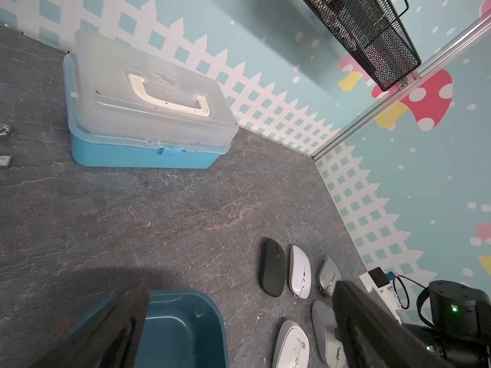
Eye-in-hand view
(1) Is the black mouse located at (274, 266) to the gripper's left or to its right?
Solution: Pretty sure it's right.
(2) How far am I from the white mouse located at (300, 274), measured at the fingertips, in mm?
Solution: The fingertips are 407 millimeters from the white mouse located at (300, 274).
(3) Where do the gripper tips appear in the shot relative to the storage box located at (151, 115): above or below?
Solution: The gripper tips appear below the storage box located at (151, 115) in the shot.
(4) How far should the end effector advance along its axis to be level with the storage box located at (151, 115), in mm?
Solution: Around 232 millimeters to go.
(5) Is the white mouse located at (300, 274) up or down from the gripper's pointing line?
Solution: In the tool frame, the vertical direction toward the white mouse located at (300, 274) is down.
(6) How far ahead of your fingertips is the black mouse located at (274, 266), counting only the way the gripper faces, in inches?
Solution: 9.2 inches ahead.
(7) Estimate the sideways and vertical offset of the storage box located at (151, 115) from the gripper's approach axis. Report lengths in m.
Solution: In the gripper frame, pointing the fingers straight at the storage box located at (151, 115) calls for a shift of 0.119 meters to the left and 0.031 meters up.
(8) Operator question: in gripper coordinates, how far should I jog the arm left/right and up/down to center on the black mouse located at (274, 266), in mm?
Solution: In the gripper frame, pointing the fingers straight at the black mouse located at (274, 266) calls for a shift of 75 millimeters to the right and 247 millimeters down.
